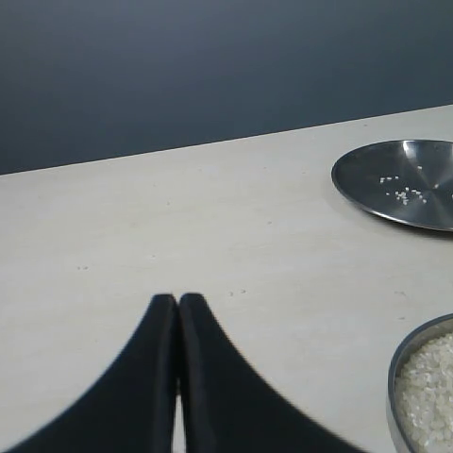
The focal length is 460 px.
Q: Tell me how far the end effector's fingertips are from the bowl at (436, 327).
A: Approx. 213 mm
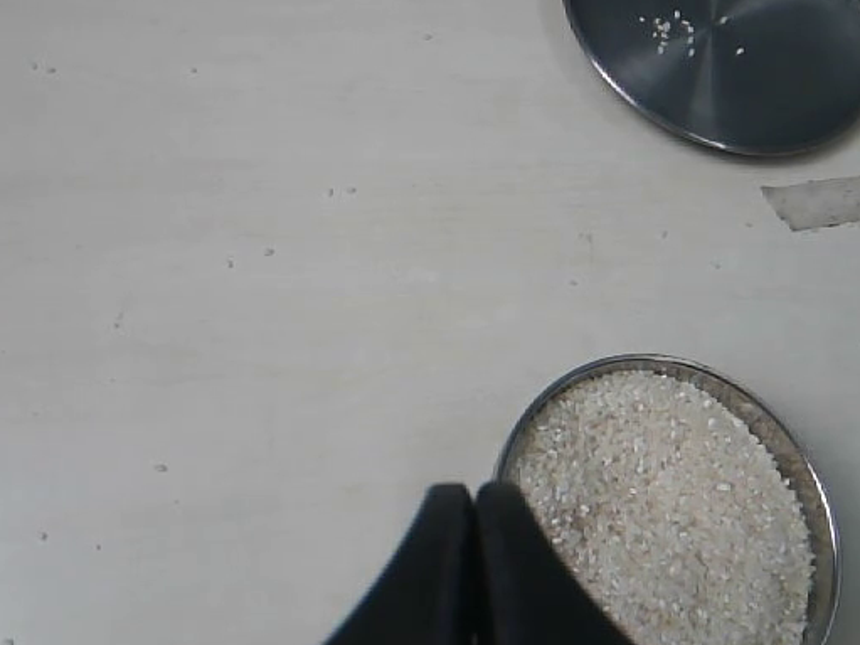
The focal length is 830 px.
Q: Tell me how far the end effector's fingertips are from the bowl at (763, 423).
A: Approx. 265 mm
